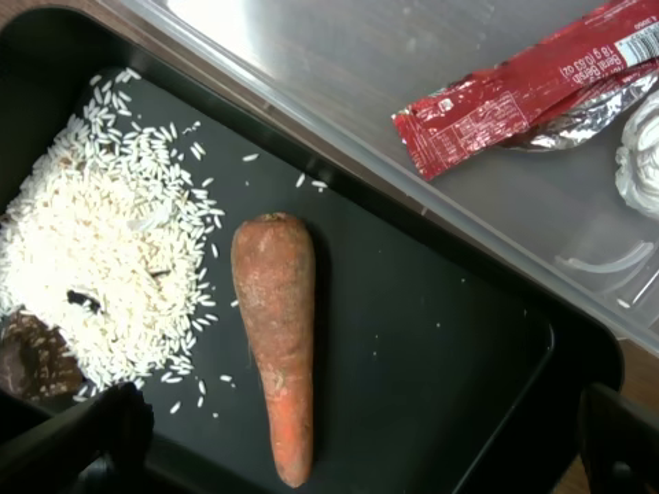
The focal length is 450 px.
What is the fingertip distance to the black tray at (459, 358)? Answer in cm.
approx. 13.0 cm
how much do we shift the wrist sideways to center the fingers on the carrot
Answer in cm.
left: 3.5 cm
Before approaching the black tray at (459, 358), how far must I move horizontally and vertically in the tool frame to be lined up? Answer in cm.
right: 4.7 cm; down: 7.0 cm
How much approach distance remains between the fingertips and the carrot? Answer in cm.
approx. 8.5 cm
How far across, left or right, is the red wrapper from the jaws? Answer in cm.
right: 10.7 cm
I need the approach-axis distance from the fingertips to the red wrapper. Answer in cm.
approx. 11.9 cm
